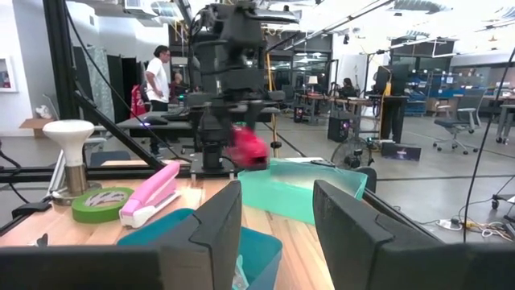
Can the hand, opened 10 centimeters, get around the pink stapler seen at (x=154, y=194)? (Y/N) Y
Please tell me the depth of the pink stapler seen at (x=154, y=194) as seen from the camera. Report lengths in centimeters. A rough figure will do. 52 centimeters
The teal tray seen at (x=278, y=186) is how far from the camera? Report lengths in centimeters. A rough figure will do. 53 centimeters
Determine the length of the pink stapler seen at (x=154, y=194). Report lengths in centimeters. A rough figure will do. 15 centimeters
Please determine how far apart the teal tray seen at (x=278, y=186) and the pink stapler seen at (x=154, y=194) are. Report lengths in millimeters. 249 millimeters
